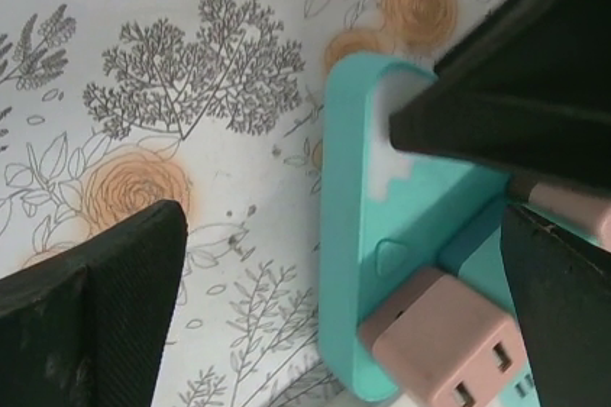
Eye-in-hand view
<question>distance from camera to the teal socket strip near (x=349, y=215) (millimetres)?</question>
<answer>About 203 mm.</answer>
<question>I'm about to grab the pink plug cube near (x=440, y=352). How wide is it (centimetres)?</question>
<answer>About 4.8 cm.</answer>
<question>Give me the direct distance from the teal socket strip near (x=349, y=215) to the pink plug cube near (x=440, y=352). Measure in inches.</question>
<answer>About 2.2 in.</answer>
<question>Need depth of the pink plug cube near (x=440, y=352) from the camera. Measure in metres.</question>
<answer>About 0.184 m.</answer>
